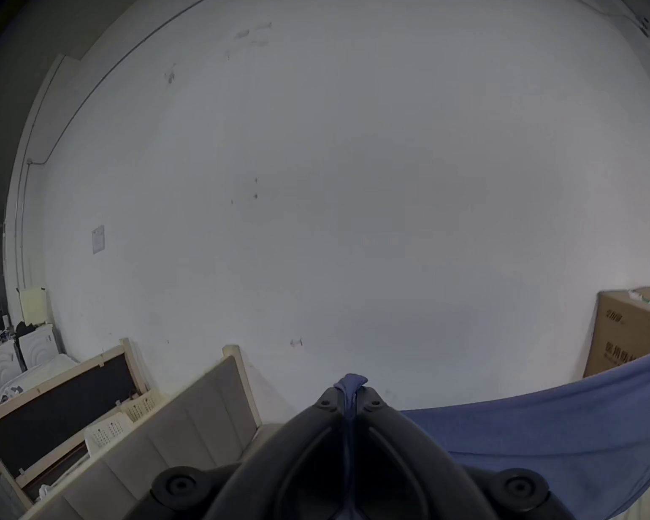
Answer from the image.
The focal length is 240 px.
closer one (the surface at column 223, row 138, the surface at column 536, row 340)	surface at column 536, row 340
depth reading for the surface at column 526, row 158 (cm)	57.9
camera depth of the surface at column 207, row 169 (cm)	85.1
depth reading for the surface at column 550, row 272 (cm)	58.4
the surface at column 237, row 319/the surface at column 541, row 234 farther from lens	surface at column 237, row 319
the surface at column 541, row 234 / the surface at column 223, row 138 distance (cm)	120.7
3D distance between the surface at column 207, row 169 and the surface at column 237, row 319 (cm)	60.0
